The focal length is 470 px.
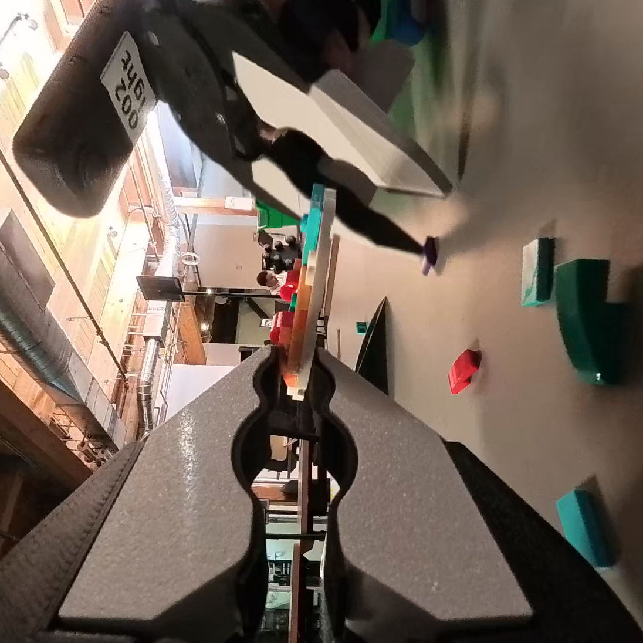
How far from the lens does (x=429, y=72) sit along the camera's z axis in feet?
0.858

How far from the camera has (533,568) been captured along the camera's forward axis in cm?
6.7

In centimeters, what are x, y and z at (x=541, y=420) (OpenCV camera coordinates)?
(5.5, 2.6, 11.9)

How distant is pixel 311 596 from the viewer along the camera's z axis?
7.922ft

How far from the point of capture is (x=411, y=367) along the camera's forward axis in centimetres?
25.3

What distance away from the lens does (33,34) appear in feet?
16.800

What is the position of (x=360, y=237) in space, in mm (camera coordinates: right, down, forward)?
(18, -37, 239)

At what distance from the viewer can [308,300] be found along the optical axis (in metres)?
0.122

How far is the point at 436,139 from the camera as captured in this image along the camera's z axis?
0.779 ft

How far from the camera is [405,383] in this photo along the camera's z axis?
26.3cm

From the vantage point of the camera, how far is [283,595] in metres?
4.323
